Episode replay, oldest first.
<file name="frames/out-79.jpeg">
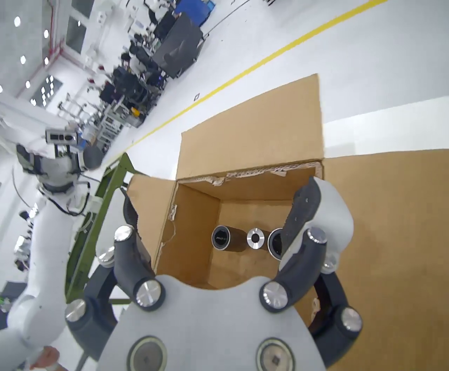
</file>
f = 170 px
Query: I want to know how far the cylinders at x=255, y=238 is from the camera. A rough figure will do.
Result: 13in
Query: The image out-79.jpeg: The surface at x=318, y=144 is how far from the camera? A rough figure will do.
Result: 7in
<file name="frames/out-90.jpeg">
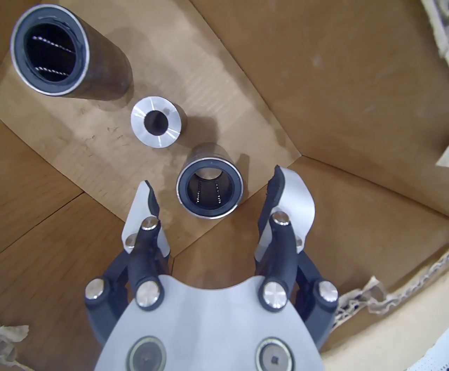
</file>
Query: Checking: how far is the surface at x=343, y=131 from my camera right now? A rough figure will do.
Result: 4in
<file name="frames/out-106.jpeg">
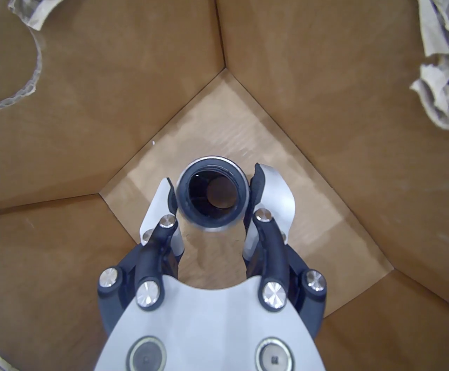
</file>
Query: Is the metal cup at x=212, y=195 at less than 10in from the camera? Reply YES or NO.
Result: YES
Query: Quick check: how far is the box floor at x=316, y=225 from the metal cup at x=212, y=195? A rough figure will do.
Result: 5in
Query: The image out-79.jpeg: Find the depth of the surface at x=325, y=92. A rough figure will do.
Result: 42in
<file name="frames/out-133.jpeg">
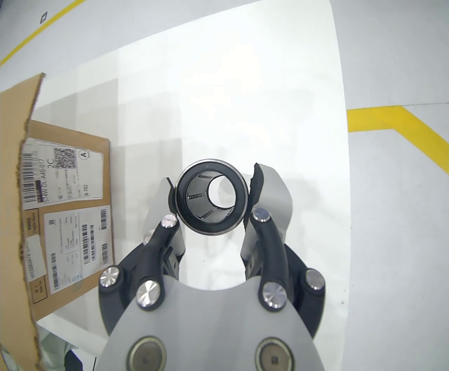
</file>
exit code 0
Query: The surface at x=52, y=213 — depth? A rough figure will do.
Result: 8in
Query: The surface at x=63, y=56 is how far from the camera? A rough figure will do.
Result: 50in
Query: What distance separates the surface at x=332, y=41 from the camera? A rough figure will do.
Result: 7in
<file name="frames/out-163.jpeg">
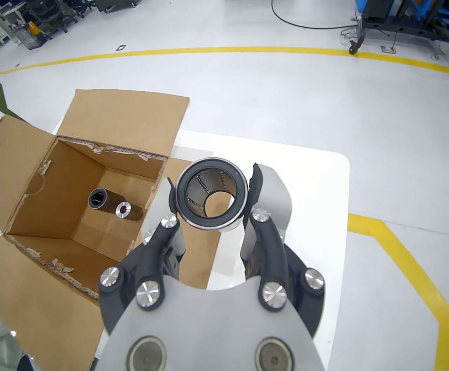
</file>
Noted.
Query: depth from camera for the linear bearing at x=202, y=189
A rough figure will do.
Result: 5in
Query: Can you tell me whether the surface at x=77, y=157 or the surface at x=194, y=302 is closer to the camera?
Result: the surface at x=194, y=302
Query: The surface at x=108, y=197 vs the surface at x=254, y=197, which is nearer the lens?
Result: the surface at x=254, y=197
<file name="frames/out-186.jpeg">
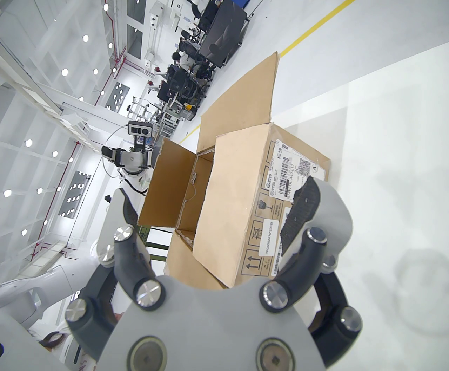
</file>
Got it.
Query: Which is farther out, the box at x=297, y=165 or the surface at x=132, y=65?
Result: the surface at x=132, y=65
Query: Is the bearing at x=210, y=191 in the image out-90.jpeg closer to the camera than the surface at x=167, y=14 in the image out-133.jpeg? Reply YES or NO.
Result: YES
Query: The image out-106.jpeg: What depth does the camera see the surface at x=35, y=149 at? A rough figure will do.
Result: 4in
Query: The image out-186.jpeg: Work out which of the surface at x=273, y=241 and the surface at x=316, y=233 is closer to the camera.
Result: the surface at x=316, y=233
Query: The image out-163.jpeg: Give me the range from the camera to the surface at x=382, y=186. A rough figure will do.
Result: 35in
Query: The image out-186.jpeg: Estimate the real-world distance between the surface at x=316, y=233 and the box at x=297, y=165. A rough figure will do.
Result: 8in
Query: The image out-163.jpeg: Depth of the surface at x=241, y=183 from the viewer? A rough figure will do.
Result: 4in
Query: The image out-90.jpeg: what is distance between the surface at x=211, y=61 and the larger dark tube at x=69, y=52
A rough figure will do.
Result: 4in
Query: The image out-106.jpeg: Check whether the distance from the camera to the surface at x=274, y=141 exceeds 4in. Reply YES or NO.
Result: YES
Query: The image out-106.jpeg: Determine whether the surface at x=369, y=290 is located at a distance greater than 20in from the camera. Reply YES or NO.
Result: NO
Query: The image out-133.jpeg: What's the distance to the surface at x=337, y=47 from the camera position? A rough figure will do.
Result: 7in
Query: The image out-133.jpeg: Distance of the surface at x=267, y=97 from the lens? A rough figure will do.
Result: 8in
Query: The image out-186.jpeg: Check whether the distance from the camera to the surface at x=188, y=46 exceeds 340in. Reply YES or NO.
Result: NO
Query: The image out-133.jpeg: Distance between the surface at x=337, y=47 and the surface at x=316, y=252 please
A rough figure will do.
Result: 9in
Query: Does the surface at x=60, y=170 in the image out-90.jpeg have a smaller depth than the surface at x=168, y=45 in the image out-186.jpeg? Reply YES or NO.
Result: YES
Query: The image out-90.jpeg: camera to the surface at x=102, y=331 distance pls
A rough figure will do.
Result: 2in
